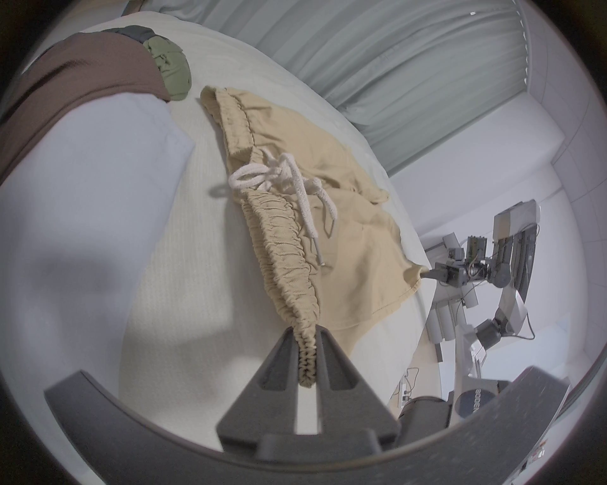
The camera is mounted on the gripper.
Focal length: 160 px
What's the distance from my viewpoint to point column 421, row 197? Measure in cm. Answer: Estimated at 176.4 cm.
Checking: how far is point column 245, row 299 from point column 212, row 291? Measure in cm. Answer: About 2.3 cm apart.
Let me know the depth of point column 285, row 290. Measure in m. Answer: The camera is 0.087 m from point column 285, row 290.
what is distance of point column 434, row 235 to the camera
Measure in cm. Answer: It's about 192.5 cm away.
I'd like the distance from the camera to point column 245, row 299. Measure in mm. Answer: It's about 105 mm away.
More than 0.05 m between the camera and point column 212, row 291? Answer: Yes
